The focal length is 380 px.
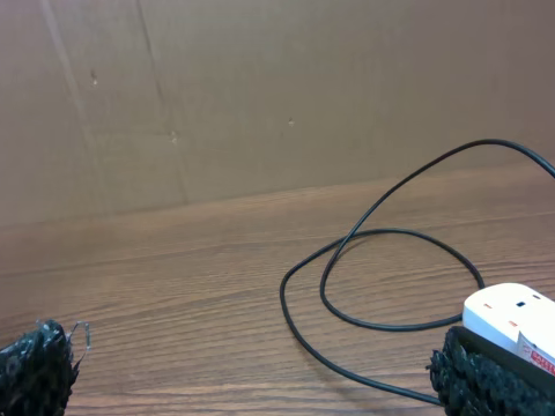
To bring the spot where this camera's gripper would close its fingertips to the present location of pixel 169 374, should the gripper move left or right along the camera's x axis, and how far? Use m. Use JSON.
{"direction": "left", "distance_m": 0.091}

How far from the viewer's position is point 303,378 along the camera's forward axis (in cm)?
30.5

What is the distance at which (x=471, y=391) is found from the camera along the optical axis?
0.279 ft

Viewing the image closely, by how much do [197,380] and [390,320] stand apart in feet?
0.59

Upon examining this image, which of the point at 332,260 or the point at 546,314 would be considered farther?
the point at 332,260

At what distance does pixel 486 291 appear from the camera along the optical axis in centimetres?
32.6

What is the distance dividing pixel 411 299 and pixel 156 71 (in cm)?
47.6

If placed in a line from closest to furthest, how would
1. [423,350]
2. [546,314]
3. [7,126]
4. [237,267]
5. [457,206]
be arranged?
1. [546,314]
2. [423,350]
3. [237,267]
4. [457,206]
5. [7,126]

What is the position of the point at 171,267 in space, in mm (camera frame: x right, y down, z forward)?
(-137, 77, 480)

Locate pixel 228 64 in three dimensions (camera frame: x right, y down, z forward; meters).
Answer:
(-0.074, -0.216, 0.559)

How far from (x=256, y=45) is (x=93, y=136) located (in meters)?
0.30

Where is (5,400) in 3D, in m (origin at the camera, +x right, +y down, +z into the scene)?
(-0.051, 0.036, 0.067)

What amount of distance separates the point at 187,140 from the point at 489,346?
578 millimetres

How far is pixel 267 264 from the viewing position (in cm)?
45.5

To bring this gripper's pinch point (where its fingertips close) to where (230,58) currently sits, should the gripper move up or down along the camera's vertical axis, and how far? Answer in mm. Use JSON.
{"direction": "up", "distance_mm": 258}

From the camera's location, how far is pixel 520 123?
0.60 meters

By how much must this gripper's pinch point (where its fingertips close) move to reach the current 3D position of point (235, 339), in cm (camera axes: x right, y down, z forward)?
(-3.6, 9.0, 25.8)

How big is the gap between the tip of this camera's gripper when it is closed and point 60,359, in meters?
0.05

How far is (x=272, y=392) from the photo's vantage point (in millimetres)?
298

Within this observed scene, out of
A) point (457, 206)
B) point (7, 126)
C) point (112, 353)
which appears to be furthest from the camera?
point (7, 126)

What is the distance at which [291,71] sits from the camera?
0.56 m

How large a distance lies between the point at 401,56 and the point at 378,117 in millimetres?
93

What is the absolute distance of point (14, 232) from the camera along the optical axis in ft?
2.17

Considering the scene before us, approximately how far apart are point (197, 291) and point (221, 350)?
0.330 ft

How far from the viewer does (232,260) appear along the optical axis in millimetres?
474

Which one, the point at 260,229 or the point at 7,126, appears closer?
the point at 260,229

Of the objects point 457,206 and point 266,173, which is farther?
point 266,173
